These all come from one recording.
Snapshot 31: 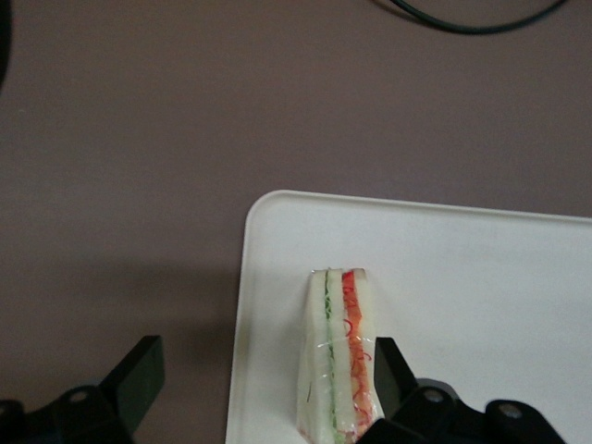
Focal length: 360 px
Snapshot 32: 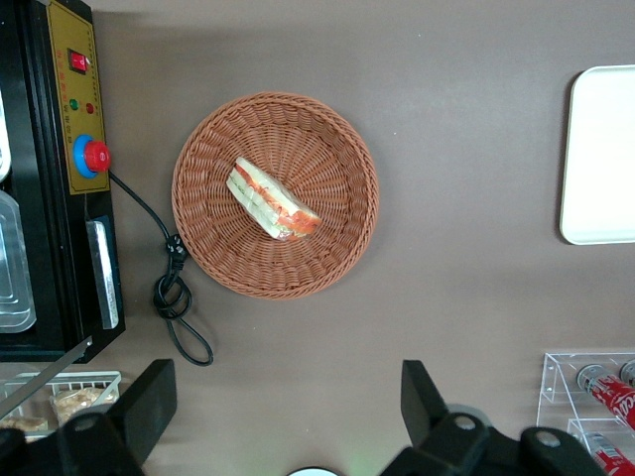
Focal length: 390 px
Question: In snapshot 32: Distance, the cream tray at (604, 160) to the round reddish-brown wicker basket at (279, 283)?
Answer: The distance of the cream tray at (604, 160) from the round reddish-brown wicker basket at (279, 283) is about 53.6 cm.

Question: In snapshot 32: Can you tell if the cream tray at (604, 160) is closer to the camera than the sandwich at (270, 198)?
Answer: Nope

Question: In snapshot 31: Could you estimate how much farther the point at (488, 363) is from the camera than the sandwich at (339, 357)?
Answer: The point at (488, 363) is farther from the camera than the sandwich at (339, 357) by 5.8 cm.

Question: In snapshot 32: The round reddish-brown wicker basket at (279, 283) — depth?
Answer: Along the camera's viewing axis, the round reddish-brown wicker basket at (279, 283) is 58.9 cm out.

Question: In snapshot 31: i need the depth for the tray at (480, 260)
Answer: Measured from the camera, the tray at (480, 260) is 33.2 cm away.

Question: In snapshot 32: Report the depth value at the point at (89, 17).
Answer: The point at (89, 17) has a depth from the camera of 52.9 cm.

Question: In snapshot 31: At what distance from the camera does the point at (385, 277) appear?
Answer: The z-distance from the camera to the point at (385, 277) is 33.1 cm.

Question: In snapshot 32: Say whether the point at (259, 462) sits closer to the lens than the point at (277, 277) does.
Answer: Nope

